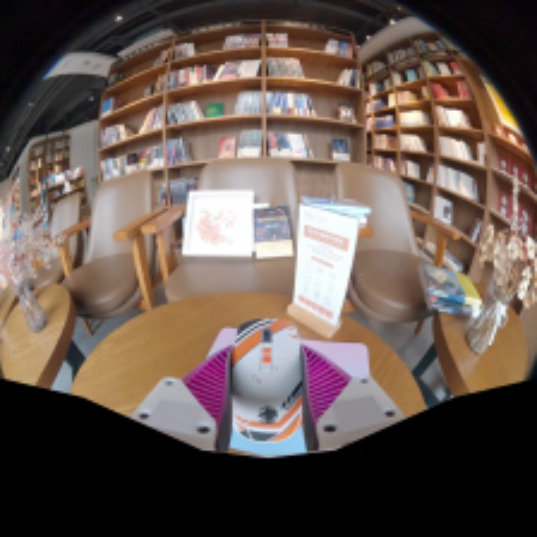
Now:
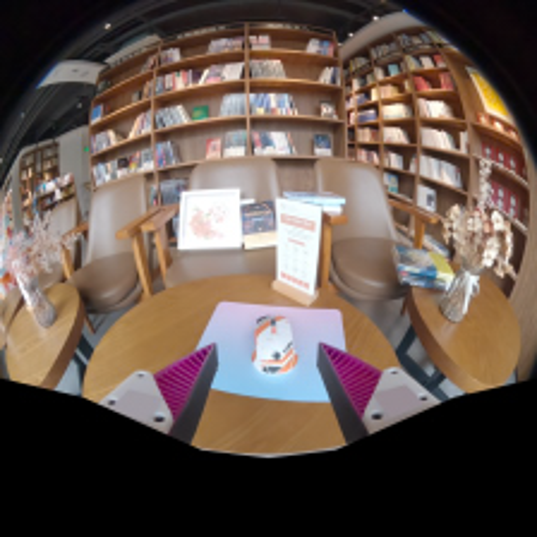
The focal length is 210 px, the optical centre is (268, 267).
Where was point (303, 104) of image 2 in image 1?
[321, 106]
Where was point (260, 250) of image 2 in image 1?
[272, 260]
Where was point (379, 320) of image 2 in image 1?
[393, 338]
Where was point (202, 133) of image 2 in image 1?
[216, 131]
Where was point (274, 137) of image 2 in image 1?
[291, 139]
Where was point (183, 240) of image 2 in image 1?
[188, 245]
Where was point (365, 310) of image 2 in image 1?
[376, 327]
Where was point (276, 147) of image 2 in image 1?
[293, 149]
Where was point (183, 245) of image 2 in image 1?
[188, 250]
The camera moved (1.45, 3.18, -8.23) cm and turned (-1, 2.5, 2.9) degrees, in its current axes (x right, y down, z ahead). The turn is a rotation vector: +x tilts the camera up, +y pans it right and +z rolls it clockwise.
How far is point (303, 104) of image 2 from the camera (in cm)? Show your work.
In image 1: (321, 106)
Lens distortion: too large to triangulate
Estimated depth: about 157.3 cm
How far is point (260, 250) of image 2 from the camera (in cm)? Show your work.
In image 1: (272, 260)
Lens distortion: small
With the camera's turn undone = (272, 260) rotated by (1, -2.5, -2.9) degrees = (262, 256)
Parallax in y = 256 - 250 = 6 px, too small to triangulate
Estimated depth: about 89.2 cm
